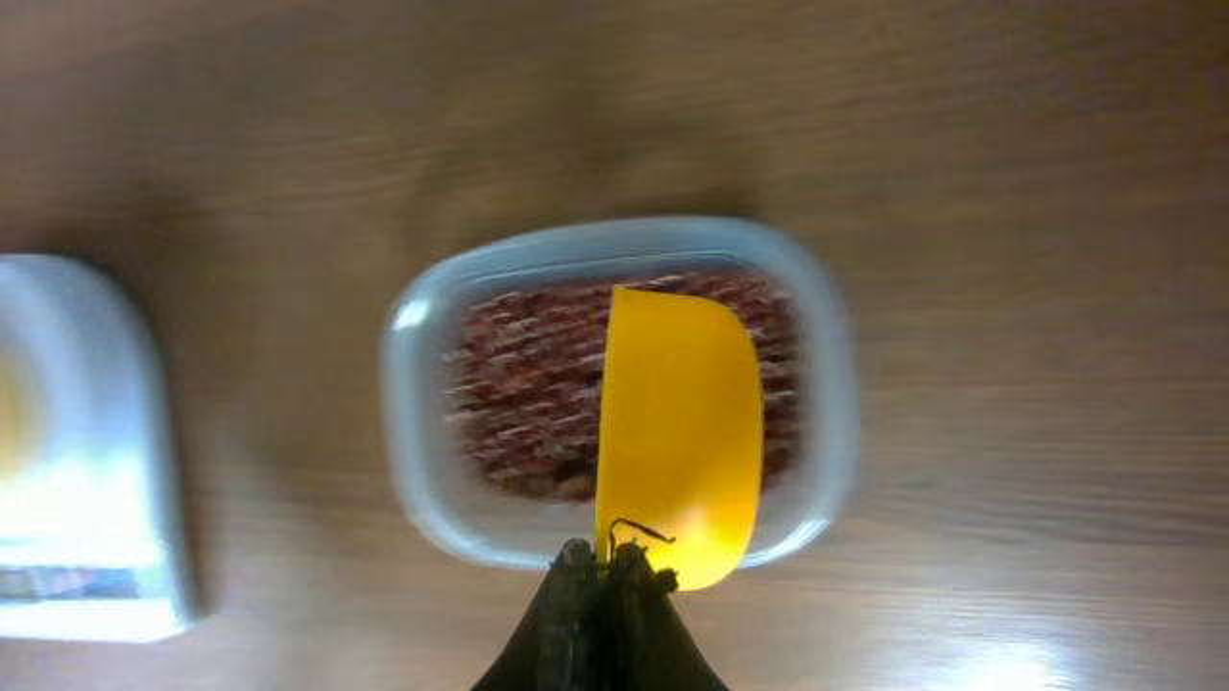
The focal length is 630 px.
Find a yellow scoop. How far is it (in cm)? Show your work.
Pixel: (680, 452)
Edges: (599, 436), (760, 445)
Span in pixels = √((760 - 599)² + (445 - 436)²) = 161 px
Physical span ≈ 3.0 cm
Depth = focal length · physical span / span in pixels = 630 · 3.0 / 161 = 11.7 cm
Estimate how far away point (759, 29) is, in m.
0.26
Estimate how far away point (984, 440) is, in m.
0.25
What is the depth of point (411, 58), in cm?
30.3
